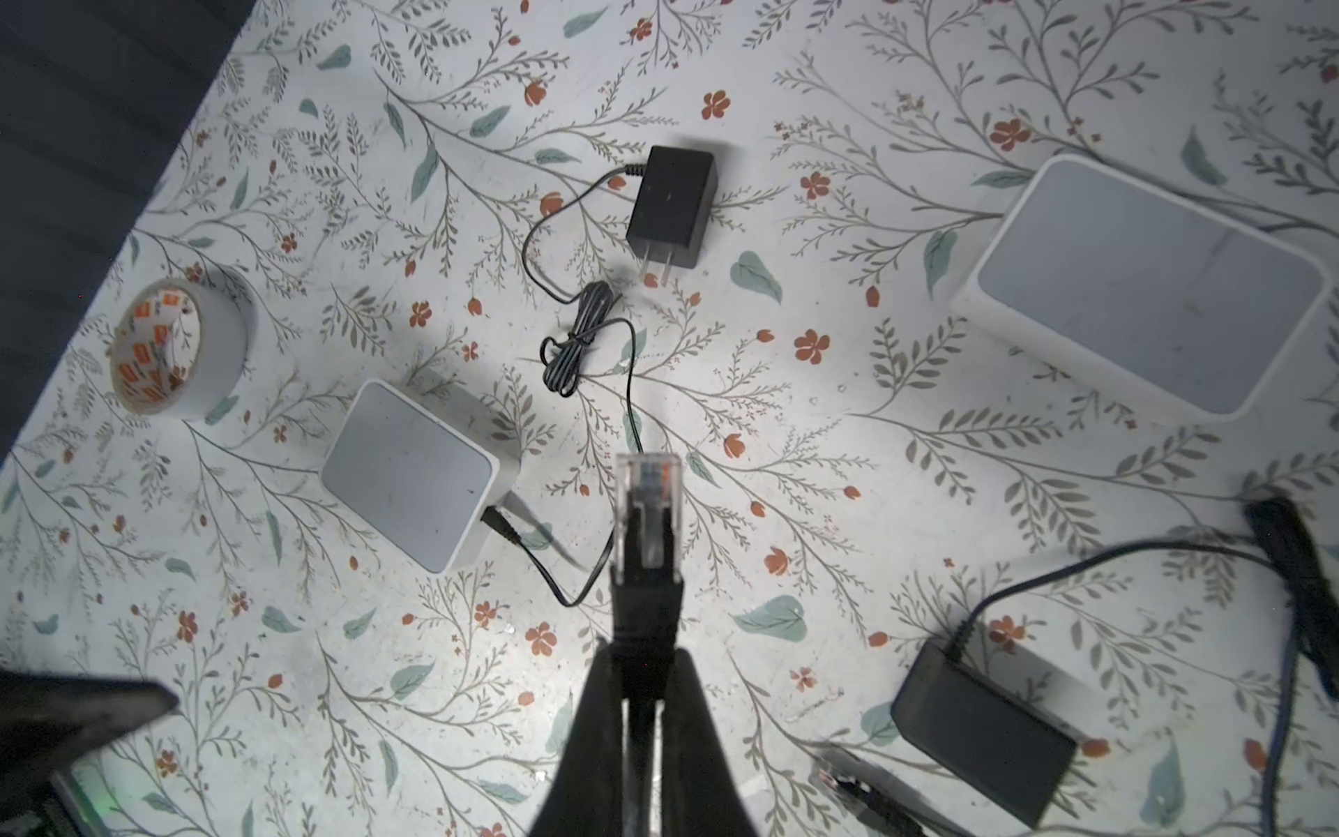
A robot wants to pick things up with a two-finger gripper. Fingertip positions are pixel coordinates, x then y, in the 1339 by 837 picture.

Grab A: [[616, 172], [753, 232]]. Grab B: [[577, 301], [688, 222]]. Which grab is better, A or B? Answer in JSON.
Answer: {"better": "A", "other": "finger_hits_object"}

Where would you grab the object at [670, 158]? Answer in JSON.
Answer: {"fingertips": [[629, 209], [727, 228]]}

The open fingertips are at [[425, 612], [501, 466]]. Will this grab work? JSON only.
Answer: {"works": false, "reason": "finger_hits_object"}

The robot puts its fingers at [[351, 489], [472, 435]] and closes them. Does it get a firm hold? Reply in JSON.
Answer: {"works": false, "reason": "too_narrow"}

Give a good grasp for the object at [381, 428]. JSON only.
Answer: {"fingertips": [[433, 578], [500, 428]]}

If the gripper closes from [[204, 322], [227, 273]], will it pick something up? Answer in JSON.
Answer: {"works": true}

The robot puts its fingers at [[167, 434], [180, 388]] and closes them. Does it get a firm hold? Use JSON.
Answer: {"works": true}

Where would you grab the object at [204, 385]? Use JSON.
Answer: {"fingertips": [[167, 452], [176, 357]]}

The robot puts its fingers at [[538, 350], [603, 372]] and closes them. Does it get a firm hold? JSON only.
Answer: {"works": true}

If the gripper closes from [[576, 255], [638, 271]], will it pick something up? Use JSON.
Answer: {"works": false, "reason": "misses"}

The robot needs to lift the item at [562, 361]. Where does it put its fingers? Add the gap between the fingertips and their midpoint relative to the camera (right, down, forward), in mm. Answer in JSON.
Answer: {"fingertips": [[551, 338], [614, 355]], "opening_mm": 40, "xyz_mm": [-36, -32, 264]}

